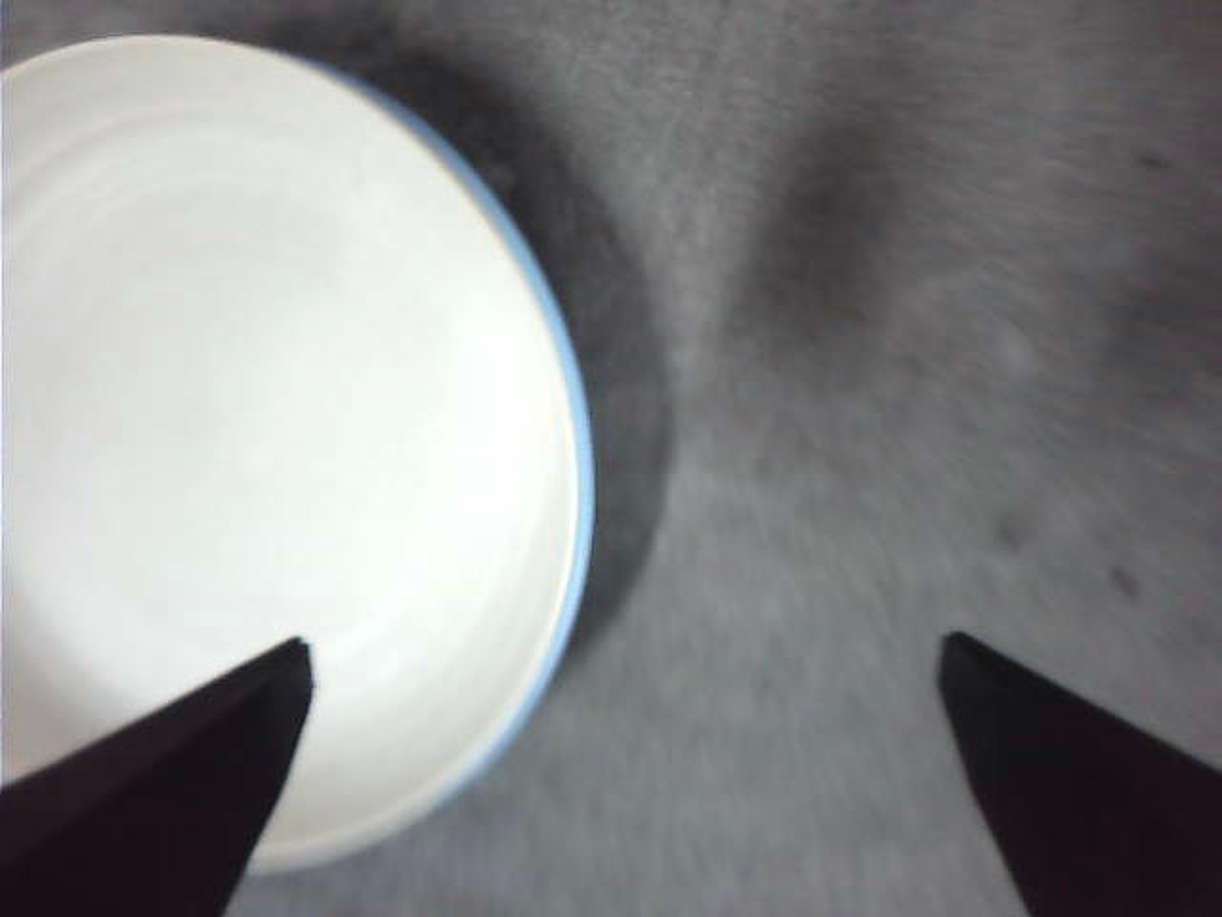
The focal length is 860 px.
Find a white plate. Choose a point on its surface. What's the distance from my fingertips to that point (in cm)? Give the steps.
Where the fingertips would meet: pixel (633, 662), depth ≈ 12.3 cm
White plate: pixel (247, 419), depth ≈ 22.5 cm
Ahead = object depth − fingertip depth = 22.5 − 12.3 = 10.2 cm
Right of the fingertips ≈ -10.0 cm
Down from the fingertips ≈ -3.9 cm
Straight-line distance = √(ahead² + right² + down²) = √(10.2² + (-10.0)² + (-3.9)²) = 14.8 cm
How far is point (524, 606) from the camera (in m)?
0.20
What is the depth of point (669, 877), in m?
0.22
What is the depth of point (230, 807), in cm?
10.2
